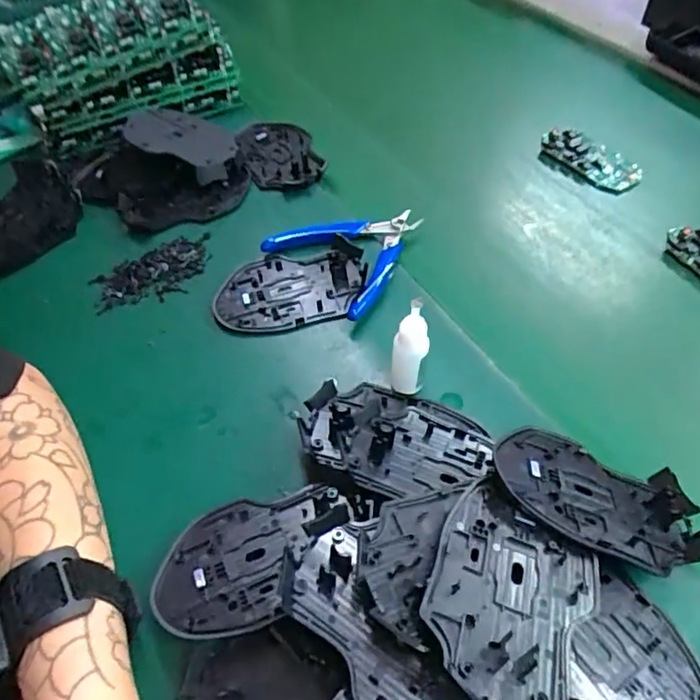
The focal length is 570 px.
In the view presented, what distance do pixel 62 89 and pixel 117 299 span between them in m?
0.247

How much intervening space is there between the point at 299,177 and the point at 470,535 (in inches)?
14.22

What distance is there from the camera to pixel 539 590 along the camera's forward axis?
26.4 cm

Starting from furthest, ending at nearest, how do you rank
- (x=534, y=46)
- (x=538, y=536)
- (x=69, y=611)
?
(x=534, y=46)
(x=538, y=536)
(x=69, y=611)

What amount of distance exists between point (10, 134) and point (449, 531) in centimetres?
59.4

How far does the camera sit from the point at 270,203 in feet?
1.665

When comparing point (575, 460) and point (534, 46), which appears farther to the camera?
point (534, 46)

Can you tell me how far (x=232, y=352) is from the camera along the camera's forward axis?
1.347 feet

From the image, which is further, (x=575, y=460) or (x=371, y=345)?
(x=371, y=345)

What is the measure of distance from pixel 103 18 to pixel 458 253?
1.382 feet

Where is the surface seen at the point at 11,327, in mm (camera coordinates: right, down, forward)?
(-261, -17, 439)

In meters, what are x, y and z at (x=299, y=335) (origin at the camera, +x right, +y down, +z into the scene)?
(-0.037, -0.011, 0.413)

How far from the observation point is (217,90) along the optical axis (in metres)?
0.590

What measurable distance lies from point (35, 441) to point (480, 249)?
1.142 feet

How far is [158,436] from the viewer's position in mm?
377

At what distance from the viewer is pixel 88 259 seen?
1.585 ft

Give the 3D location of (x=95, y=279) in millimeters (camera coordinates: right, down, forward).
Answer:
(-207, -57, 462)

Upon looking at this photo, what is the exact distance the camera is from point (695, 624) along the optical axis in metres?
0.284

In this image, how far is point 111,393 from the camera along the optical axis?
40.0cm

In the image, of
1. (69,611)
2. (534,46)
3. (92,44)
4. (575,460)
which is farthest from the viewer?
(534,46)

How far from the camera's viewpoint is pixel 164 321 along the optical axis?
43.4 centimetres

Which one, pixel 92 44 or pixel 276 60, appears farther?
pixel 276 60

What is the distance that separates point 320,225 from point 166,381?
174 millimetres
